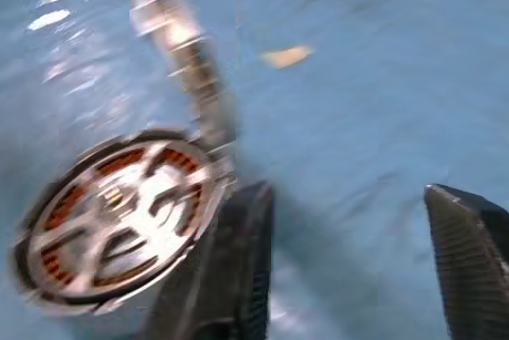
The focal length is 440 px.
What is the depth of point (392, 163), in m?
0.212
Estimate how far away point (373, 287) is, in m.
0.168
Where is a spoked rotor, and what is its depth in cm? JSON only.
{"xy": [120, 215], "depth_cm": 18.5}
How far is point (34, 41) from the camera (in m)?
0.394
